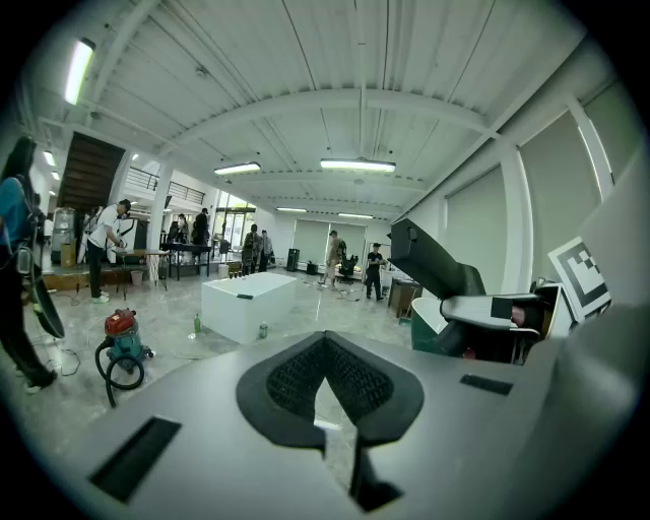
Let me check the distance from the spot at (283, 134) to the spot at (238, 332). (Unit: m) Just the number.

2.97

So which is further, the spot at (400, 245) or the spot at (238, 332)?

spot at (238, 332)

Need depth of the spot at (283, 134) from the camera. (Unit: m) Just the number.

2.10

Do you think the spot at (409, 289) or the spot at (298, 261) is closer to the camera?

spot at (409, 289)

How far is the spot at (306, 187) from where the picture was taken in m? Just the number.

4.15

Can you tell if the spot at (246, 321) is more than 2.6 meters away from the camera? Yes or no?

no

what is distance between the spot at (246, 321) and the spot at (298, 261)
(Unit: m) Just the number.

3.80

